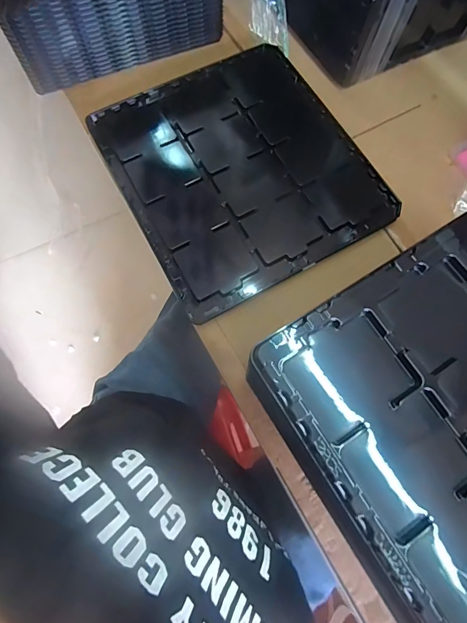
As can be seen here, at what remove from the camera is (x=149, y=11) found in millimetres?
546

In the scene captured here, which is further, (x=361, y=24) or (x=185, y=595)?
(x=361, y=24)

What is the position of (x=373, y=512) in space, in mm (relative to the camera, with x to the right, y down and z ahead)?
(109, 155, 308)

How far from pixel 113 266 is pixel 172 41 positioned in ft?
2.504

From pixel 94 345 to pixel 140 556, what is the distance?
41.57 inches

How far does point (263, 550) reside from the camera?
1.063ft

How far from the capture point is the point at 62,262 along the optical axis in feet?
4.022

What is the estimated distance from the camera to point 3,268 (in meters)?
1.151

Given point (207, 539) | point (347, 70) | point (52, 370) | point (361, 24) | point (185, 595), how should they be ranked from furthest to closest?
1. point (52, 370)
2. point (347, 70)
3. point (361, 24)
4. point (207, 539)
5. point (185, 595)

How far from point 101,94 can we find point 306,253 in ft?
1.437

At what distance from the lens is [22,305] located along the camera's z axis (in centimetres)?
121.5

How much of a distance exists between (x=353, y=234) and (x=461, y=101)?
338mm

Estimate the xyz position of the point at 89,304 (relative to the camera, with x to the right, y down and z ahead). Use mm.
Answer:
(-468, -25, 1244)

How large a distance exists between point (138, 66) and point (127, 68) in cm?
2.0

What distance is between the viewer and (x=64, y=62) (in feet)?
1.836

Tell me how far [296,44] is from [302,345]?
0.551m

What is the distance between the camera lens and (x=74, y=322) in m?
1.242

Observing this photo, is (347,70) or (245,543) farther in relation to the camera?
(347,70)

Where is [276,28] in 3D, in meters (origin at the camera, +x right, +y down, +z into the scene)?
(0.073, -0.478, 0.601)

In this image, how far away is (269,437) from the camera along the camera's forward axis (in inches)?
18.94

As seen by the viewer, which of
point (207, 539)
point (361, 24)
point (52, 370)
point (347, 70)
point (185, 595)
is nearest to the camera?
point (185, 595)

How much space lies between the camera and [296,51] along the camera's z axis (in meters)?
0.608
